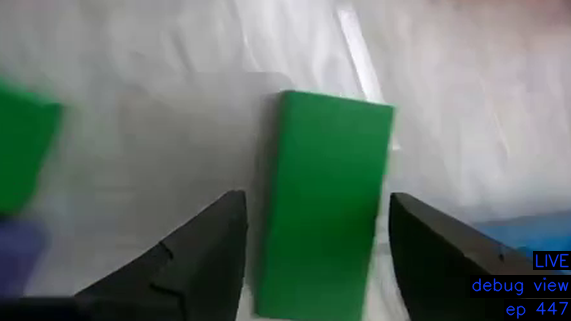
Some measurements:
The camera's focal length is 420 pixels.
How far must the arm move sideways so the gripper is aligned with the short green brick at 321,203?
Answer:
Right 0.1 cm.
